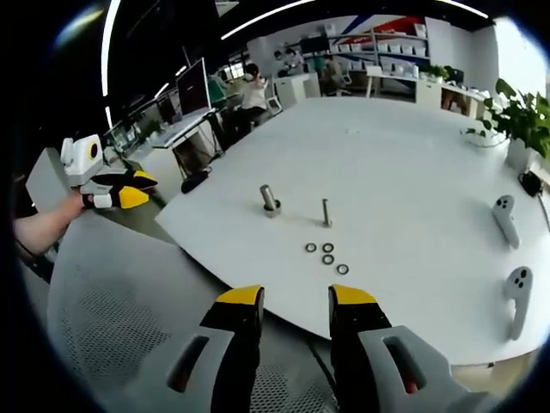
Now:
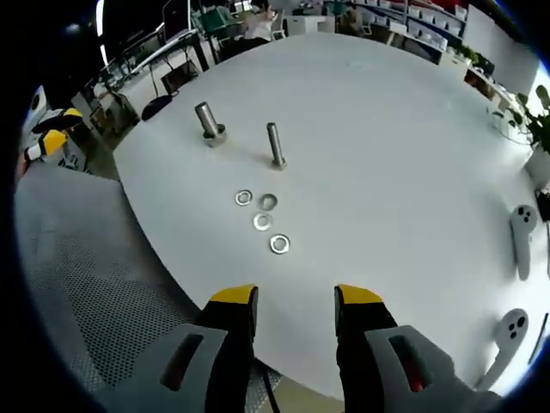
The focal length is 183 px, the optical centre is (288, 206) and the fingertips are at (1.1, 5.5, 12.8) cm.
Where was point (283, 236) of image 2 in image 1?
[343, 265]
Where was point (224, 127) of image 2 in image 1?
[279, 203]
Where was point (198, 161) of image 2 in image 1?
[263, 228]
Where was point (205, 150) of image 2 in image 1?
[266, 219]
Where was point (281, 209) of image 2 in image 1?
[338, 251]
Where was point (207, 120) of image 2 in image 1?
[269, 198]
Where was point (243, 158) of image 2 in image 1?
[301, 223]
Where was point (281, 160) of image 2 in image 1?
[329, 221]
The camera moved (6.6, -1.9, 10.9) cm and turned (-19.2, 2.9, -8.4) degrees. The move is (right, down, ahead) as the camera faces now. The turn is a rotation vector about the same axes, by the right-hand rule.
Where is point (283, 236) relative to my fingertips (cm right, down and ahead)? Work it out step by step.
Same point in image 1: (343, 265)
Lens distortion: too large to triangulate
Depth: about 16.9 cm
Right of the camera = (x - centre x) * depth / focal length = (283 - 288) * 16.9 / 183 = -0.5 cm
Down from the camera = (y - centre y) * depth / focal length = (236 - 206) * 16.9 / 183 = 2.8 cm
Offset = (right, down, depth) - fingertips = (-0.5, 2.8, 16.9) - (1.1, 5.5, 12.8) = (-1.6, -2.7, 4.1) cm
Is that point where the fingertips would close? no
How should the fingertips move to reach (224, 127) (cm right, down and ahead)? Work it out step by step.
Same point in image 1: (279, 203)
Lens distortion: too large to triangulate
Depth: about 23.4 cm
Right of the camera: about -9.3 cm
Down from the camera: about -11.4 cm
Offset = (right, down, depth) - fingertips = (-9.3, -11.4, 23.4) - (1.1, 5.5, 12.8) = (-10.4, -16.9, 10.6) cm
Is that point where the fingertips would close? no
